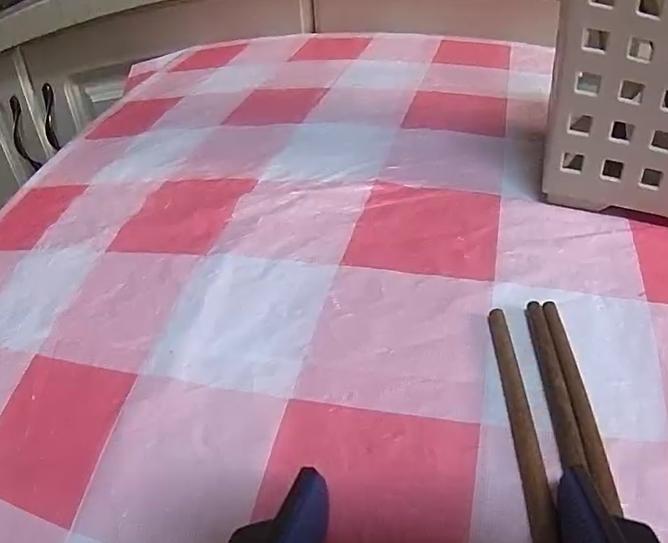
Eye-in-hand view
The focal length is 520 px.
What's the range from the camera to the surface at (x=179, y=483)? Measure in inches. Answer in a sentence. It's about 5.3 inches away.
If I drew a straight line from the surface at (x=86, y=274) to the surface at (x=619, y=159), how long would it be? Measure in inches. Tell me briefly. Estimated: 9.0 inches.
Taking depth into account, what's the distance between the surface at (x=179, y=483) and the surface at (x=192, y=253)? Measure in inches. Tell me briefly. Somewhere around 4.0 inches.
